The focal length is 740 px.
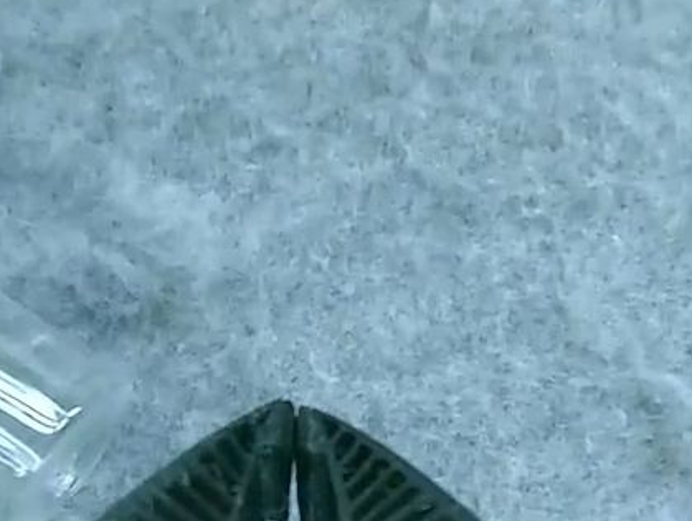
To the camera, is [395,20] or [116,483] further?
[395,20]

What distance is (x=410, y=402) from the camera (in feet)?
0.578

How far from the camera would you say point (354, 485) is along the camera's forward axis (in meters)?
0.105

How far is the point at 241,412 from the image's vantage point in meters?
0.173

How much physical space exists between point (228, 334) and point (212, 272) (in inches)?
0.62

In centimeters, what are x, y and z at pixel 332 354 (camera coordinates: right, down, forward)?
(-0.3, 2.3, 17.7)

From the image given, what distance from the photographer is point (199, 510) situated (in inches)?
3.88

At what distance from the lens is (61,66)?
18.6 centimetres

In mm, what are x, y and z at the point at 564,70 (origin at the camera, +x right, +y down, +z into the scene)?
(56, -49, 194)

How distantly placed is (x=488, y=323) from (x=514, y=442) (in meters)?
0.029

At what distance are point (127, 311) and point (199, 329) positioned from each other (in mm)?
17

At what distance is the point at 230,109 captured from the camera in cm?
18.7

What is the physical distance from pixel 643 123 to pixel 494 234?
4.9cm

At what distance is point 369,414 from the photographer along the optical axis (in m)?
0.175

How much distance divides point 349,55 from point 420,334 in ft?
0.240

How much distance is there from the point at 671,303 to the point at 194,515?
134 mm

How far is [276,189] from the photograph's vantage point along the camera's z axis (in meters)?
0.184

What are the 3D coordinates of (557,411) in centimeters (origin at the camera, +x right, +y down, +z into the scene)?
(5.1, 3.6, 17.8)

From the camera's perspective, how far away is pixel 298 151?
0.186 metres
